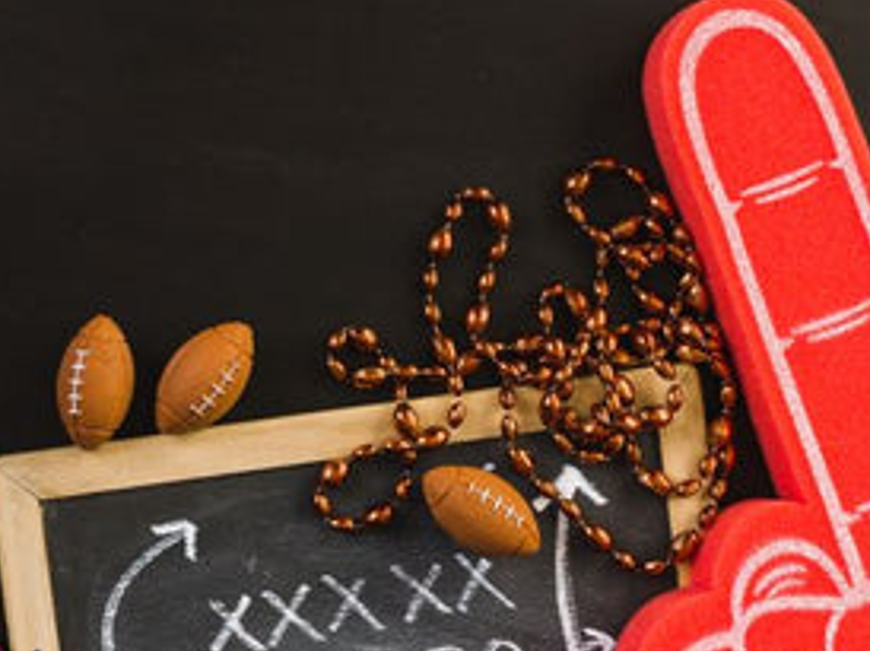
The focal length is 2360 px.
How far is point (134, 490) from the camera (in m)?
0.959
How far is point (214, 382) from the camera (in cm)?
94.0
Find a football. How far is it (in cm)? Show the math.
Location: (96, 382)
Edge pixels: (87, 446), (103, 315)
Apparent size = √((103 - 87)² + (446 - 315)²) = 132 px
Physical size ≈ 5.2 cm
Depth = focal length · physical size / apparent size = 2360 · 5.2 / 132 = 93.0 cm
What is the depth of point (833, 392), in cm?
97.8
